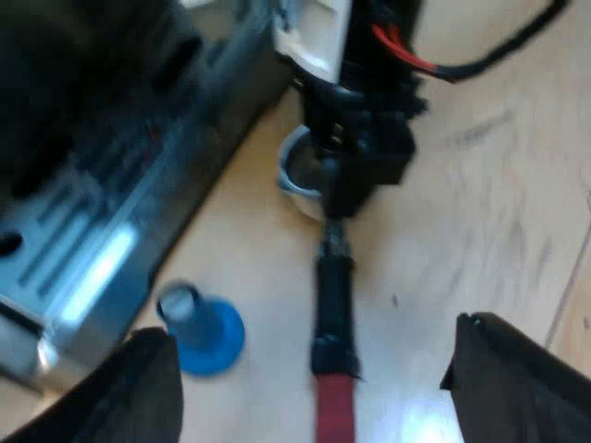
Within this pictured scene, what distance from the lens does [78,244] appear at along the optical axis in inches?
13.67

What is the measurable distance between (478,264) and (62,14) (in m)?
0.337

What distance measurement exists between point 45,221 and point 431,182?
0.855 ft

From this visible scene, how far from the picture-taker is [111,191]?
362 millimetres

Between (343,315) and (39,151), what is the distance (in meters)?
0.234

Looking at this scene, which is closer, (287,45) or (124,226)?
(287,45)

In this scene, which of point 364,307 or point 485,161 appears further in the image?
point 485,161

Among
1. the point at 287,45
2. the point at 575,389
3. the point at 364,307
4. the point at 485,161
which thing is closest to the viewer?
the point at 575,389

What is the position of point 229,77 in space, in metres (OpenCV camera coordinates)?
(-0.052, -0.112, 0.394)

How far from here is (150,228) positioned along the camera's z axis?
1.175 feet

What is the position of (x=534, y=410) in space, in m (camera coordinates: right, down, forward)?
(0.034, 0.025, 0.082)

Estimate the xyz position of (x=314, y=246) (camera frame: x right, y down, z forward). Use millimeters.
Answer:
(8, 8, 392)

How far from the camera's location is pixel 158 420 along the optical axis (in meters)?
0.103

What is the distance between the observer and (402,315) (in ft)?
1.188

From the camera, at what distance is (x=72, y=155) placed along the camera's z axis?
37.8 cm

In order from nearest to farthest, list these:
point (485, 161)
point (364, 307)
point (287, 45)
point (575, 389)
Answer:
point (575, 389) → point (287, 45) → point (364, 307) → point (485, 161)

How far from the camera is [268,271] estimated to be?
0.387m

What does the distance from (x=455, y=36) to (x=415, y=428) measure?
0.310 metres

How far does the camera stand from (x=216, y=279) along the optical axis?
38.9 centimetres

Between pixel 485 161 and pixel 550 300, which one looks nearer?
pixel 550 300

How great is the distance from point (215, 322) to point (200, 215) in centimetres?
10.2

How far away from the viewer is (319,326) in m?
0.335
